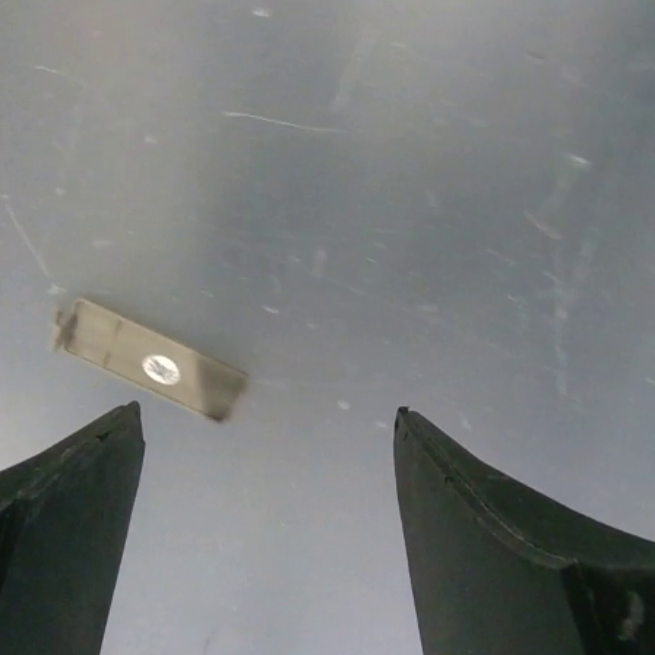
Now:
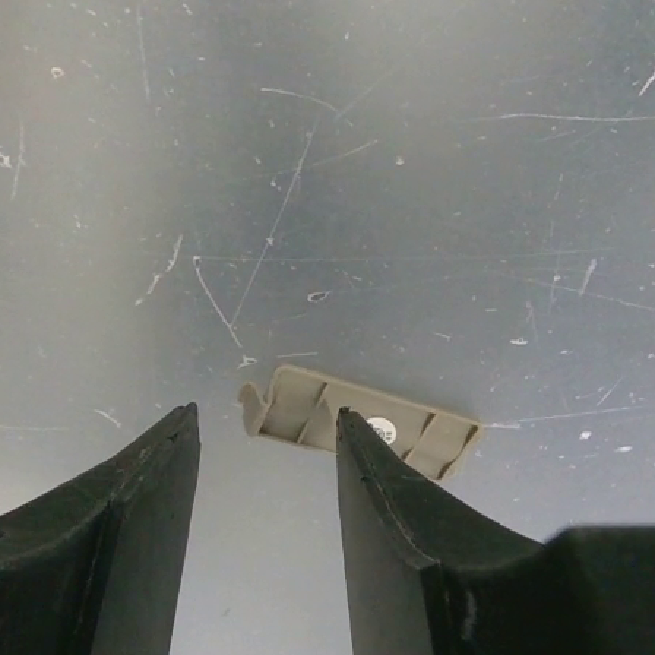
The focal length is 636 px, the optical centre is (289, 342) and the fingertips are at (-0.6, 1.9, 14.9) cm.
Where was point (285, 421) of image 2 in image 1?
[92, 348]
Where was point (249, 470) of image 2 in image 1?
[69, 384]
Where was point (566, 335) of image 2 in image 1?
[311, 311]
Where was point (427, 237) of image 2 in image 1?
[182, 207]
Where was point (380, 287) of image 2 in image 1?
[151, 243]
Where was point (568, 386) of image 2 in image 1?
[320, 357]
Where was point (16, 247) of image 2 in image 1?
out of view
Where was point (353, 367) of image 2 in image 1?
[138, 310]
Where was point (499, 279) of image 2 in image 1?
[246, 253]
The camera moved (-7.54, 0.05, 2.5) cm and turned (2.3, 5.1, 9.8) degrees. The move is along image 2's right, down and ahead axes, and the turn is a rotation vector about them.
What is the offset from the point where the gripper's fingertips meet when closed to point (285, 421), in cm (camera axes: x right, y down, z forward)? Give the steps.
Same point in image 1: (92, 348)
Lens distortion: small
Corrected for the turn = (92, 348) rotated by (-2.3, -5.1, -9.8) degrees = (34, 414)
Shift in x = 34 - 285 = -251 px
Pixels from centre = 34 - 289 = -255 px
Depth = (focal length · move right - pixels from centre · move ahead) / shift = (636 · (-7.54) - (-255) · 2.5) / (-251) = (-4795.44 - (-637.5)) / (-251) = -4157.94 / (-251) = 16.6 cm
Right of the camera = (x - centre x) · depth / focal length = (285 - 289) · 16.6 / 636 = -0.1 cm
Down from the camera = (y - centre y) · depth / focal length = (421 - 342) · 16.6 / 636 = 2.1 cm
From the fingertips = (right, down, depth) - fingertips = (-0.1, 2.1, 16.6) - (-0.6, 1.9, 14.9) = (0.5, 0.2, 1.7) cm
Between the fingers? maybe
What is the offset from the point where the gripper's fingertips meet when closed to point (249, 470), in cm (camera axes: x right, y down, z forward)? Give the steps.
Same point in image 1: (69, 384)
Lens distortion: small
Corrected for the turn = (69, 384) rotated by (-2.3, -5.1, -9.8) degrees = (16, 455)
Shift in x = 16 - 249 = -233 px
Pixels from centre = 16 - 289 = -273 px
Depth = (focal length · move right - pixels from centre · move ahead) / shift = (636 · (-7.54) - (-273) · 2.5) / (-233) = (-4795.44 - (-682.5)) / (-233) = -4112.94 / (-233) = 17.7 cm
Right of the camera = (x - centre x) · depth / focal length = (249 - 289) · 17.7 / 636 = -1.1 cm
Down from the camera = (y - centre y) · depth / focal length = (470 - 342) · 17.7 / 636 = 3.6 cm
From the fingertips = (right, down, depth) - fingertips = (-1.1, 3.6, 17.7) - (-0.6, 1.9, 14.9) = (-0.5, 1.7, 2.8) cm
Between the fingers? no
